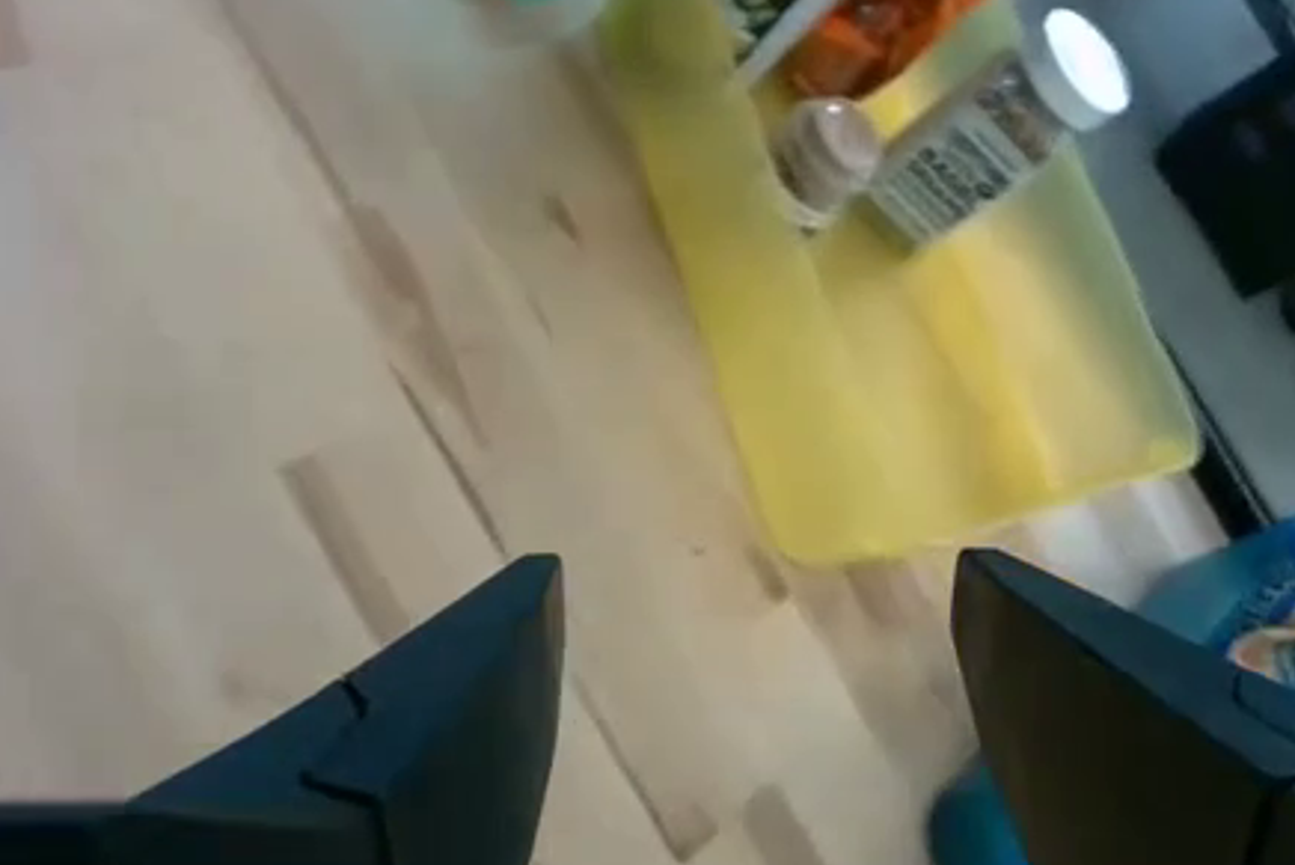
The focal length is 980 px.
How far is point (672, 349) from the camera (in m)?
0.349
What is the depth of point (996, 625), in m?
0.106
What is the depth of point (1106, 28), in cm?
266.8
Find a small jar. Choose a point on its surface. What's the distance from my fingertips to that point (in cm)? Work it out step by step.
Where the fingertips would meet: pixel (790, 607), depth ≈ 10.9 cm
Small jar: pixel (830, 150), depth ≈ 34.2 cm
Ahead = object depth - fingertip depth = 34.2 - 10.9 = 23.3 cm
Right of the fingertips ≈ 3.7 cm
Down from the fingertips ≈ -12.1 cm
Total distance = sqrt(ahead^2 + right^2 + down^2) = sqrt(23.3^2 + 3.7^2 + (-12.1)^2) = 26.5 cm
